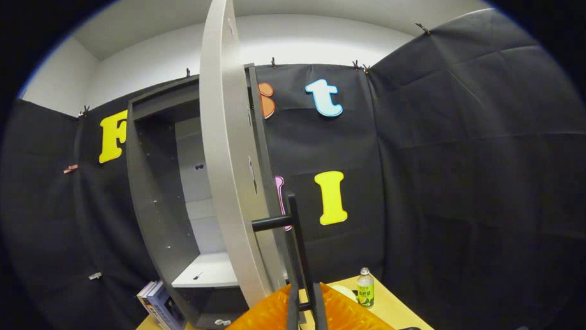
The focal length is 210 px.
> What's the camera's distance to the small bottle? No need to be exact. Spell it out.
Twenty-two inches.
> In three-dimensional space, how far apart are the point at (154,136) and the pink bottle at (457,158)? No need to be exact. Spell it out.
Not visible.
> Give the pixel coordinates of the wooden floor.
Wooden floor not visible.
